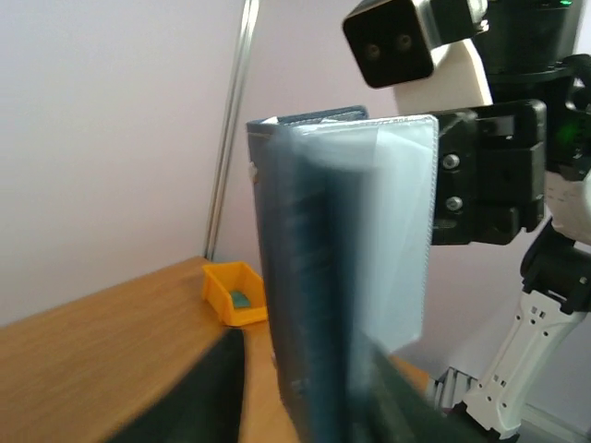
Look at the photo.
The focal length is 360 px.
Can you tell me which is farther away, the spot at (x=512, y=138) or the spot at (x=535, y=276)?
the spot at (x=535, y=276)
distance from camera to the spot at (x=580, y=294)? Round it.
16 inches
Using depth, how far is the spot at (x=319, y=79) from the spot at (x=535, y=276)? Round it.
25 inches
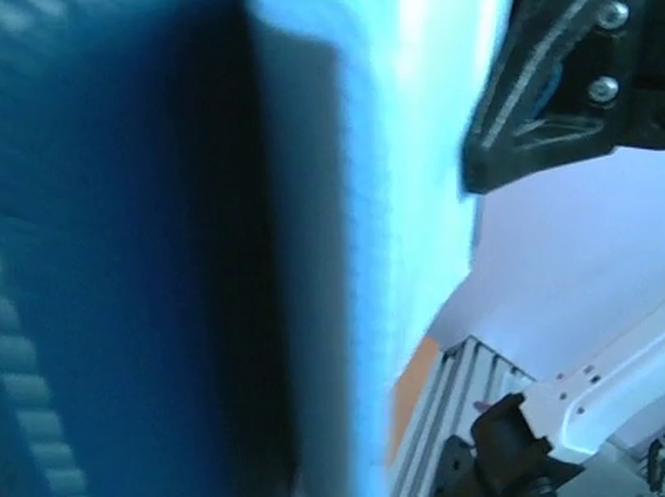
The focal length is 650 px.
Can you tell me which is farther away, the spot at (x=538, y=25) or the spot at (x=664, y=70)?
the spot at (x=664, y=70)
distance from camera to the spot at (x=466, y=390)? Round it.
31 inches
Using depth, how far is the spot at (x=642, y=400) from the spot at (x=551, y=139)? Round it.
15 inches
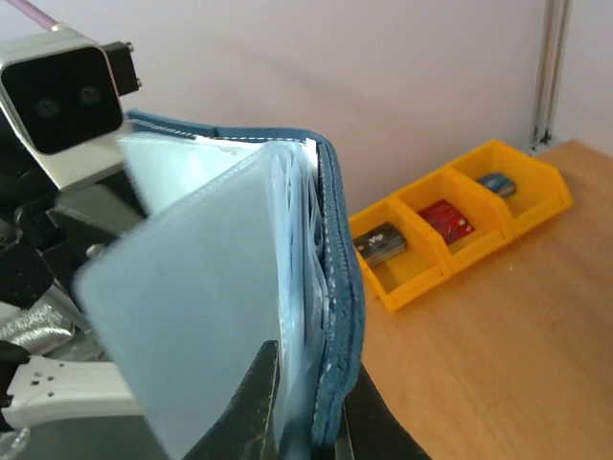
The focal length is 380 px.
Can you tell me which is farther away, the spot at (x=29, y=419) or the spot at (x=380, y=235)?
the spot at (x=380, y=235)
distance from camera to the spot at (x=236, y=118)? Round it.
24 inches
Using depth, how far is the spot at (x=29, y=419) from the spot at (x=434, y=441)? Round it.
18 inches
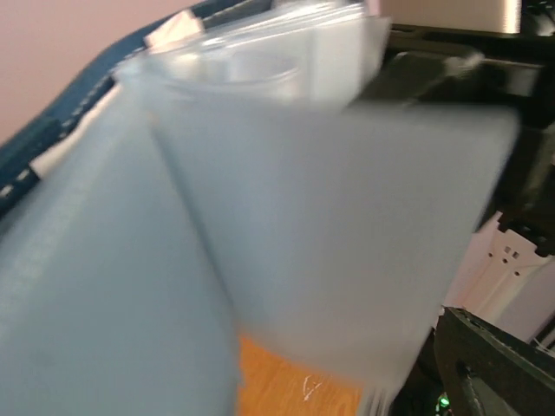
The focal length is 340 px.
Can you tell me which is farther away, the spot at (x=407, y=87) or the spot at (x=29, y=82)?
the spot at (x=29, y=82)
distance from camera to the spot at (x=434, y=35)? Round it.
5 inches
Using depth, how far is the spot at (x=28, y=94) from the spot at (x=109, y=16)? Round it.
8 inches
